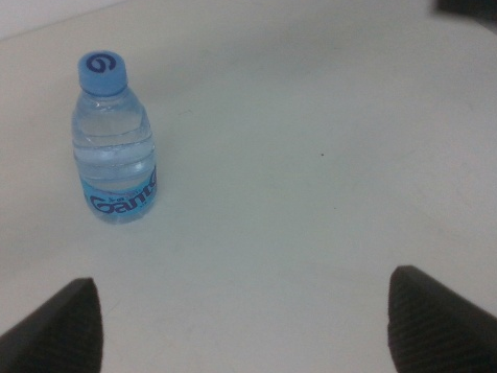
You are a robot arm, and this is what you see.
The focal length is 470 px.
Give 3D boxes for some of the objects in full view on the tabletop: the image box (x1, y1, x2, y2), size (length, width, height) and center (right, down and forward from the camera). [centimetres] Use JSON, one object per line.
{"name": "clear plastic water bottle", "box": [72, 51, 157, 224], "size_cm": [5.7, 3.9, 16.7], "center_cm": [-10.4, -2.4, 37.3]}

